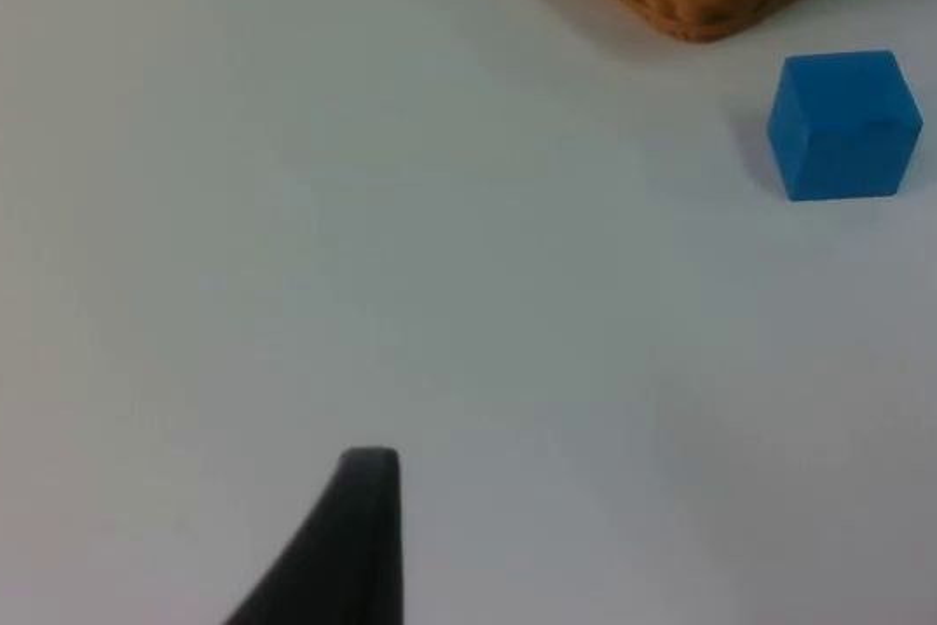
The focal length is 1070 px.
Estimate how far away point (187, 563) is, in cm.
41.5
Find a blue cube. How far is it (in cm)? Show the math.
Pixel: (847, 123)
Edges: (768, 129), (921, 121)
Span in pixels = √((921 − 768)² + (129 − 121)²) = 153 px
True span ≈ 7.1 cm
Distance = focal length × true span ÷ span in pixels = 1070 × 7.1 ÷ 153 = 49.7 cm
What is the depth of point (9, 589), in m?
0.413
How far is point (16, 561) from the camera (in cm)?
42.0
